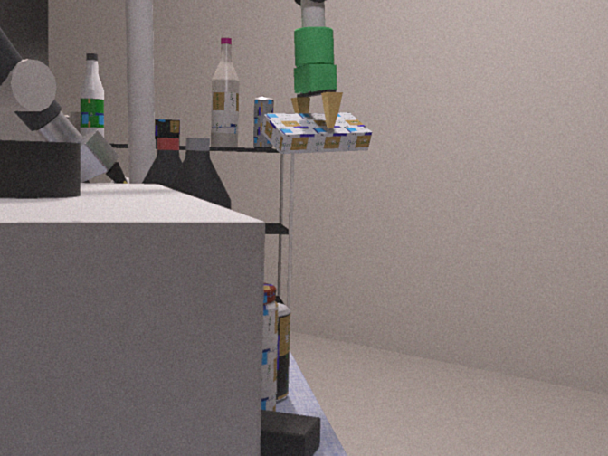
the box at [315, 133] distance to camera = 127.5 centimeters
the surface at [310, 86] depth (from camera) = 127.8 centimeters
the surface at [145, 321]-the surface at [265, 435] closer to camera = the surface at [145, 321]
